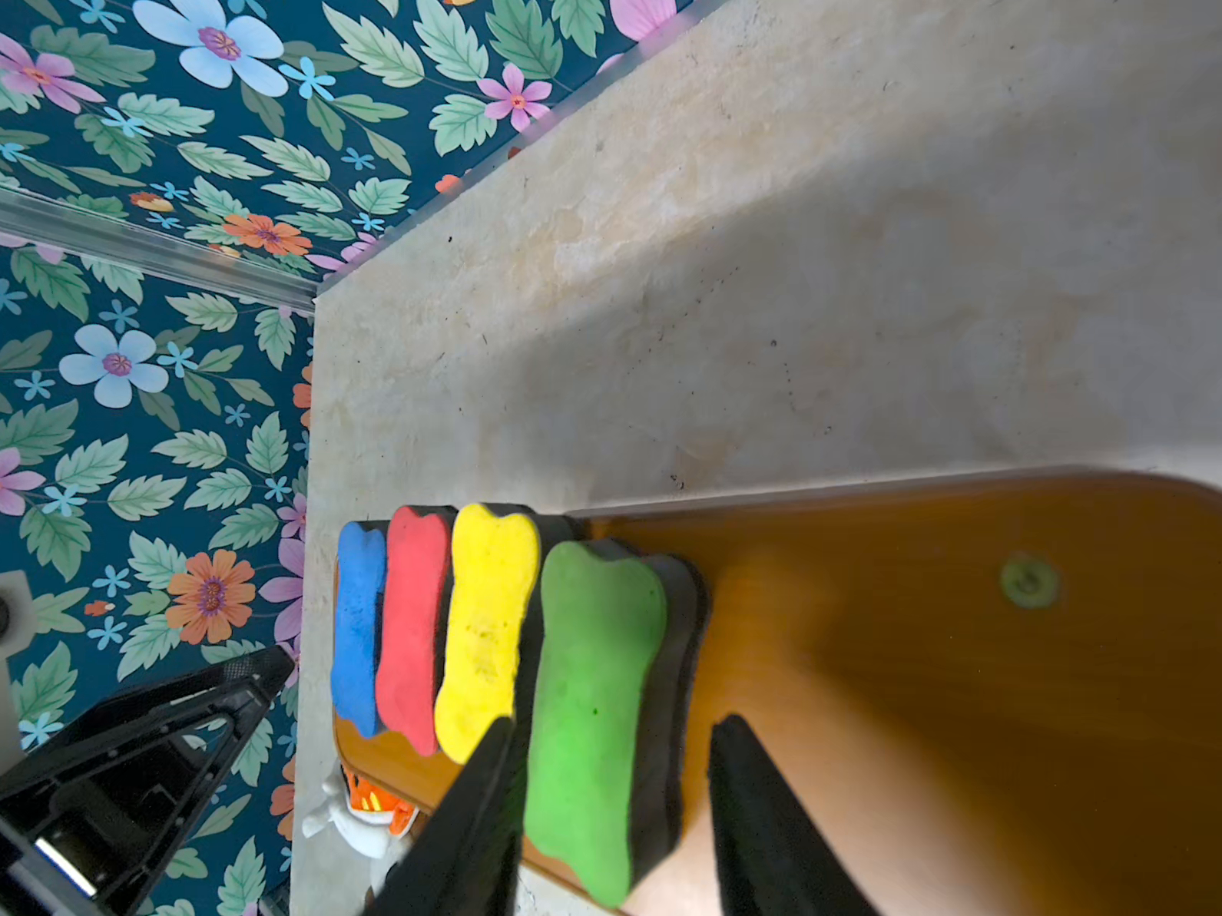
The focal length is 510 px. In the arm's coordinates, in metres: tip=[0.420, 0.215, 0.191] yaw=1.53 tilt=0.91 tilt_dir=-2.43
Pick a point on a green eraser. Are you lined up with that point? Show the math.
Green eraser: pixel (590, 638)
Spot straight below the gripper: (656, 718)
Error right in the image ≈ -0.015 m
Error up in the image ≈ 0.014 m
Image right, in the arm's axes = (cos(yaw), sin(yaw)) = (cos(1.53), sin(1.53)) = (0.041, 0.999)
Image up, in the arm's axes = (-sin(yaw), cos(yaw)) = (-0.999, 0.041)
Move = error right × image right + error up × image up = -0.015 × (0.041, 0.999) + 0.014 × (-0.999, 0.041) = (-0.015, -0.014) m
Goal = tip + move = (0.420, 0.215) + (-0.015, -0.014) = (0.405, 0.201) m
Distance to move = √((-0.015)² + (-0.014)²) = 0.021 m
Lined up (within 0.02 m)? 0.021 ≥ 0.02, so no
